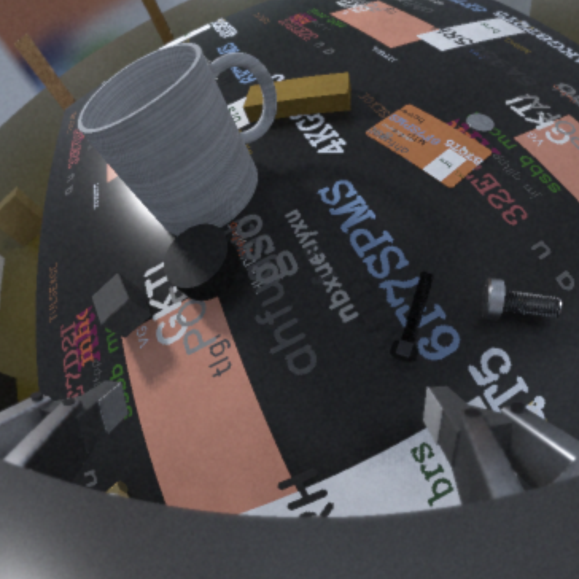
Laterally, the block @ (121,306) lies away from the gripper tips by 10.7 centimetres left.
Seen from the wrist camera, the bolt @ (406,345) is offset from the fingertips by 6.1 centimetres right.
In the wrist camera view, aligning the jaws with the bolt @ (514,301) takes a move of 12.0 centimetres right and 2.3 centimetres up.
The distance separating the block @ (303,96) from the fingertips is 25.6 centimetres.
